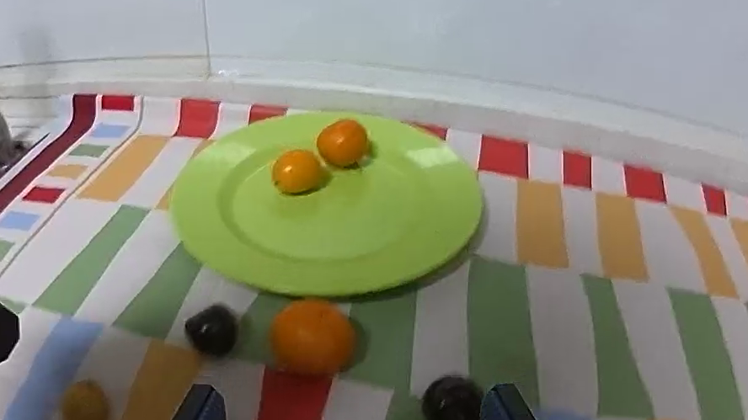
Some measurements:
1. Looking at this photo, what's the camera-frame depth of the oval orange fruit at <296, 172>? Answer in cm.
The oval orange fruit at <296, 172> sits about 36.5 centimeters away.
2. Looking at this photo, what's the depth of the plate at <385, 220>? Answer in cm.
The plate at <385, 220> sits about 35.8 centimeters away.
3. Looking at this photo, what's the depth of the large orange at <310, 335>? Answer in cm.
The large orange at <310, 335> sits about 25.0 centimeters away.
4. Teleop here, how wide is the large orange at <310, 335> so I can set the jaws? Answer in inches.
Around 1.7 inches across.
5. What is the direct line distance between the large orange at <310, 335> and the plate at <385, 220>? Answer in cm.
Somewhere around 13.2 centimeters.
